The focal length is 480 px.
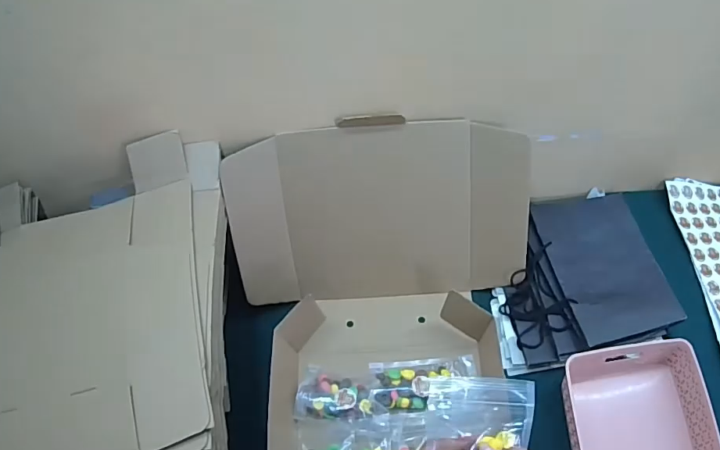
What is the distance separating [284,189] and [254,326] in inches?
9.53

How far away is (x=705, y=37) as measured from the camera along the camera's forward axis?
647mm

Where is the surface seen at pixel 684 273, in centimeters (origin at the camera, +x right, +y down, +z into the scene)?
(59.7, 8.6, 73.9)

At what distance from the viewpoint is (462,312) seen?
74.6cm

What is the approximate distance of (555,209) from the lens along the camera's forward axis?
0.850 metres

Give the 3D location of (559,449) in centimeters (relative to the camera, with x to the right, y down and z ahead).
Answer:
(29.7, 35.1, 63.7)

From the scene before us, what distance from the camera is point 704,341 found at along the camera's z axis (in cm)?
65.5

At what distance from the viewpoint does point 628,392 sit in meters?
0.627

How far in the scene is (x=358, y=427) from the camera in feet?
2.226

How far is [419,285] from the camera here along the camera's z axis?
817 mm

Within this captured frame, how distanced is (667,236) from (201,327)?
2.756 feet

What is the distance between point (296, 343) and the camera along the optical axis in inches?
30.81

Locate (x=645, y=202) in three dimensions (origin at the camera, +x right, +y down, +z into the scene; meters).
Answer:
(0.579, -0.055, 0.858)

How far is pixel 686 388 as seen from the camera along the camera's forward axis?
61.0cm
